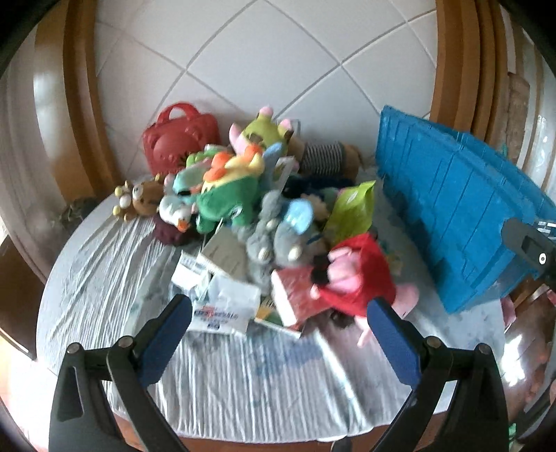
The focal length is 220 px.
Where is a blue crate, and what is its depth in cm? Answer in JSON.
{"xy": [455, 223], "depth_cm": 28.4}
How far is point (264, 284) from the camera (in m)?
0.346
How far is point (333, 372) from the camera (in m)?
0.291
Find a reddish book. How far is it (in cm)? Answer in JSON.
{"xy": [295, 303], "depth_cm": 30.6}
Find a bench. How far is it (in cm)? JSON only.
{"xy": [104, 264], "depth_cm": 45.0}
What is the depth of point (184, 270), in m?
0.399
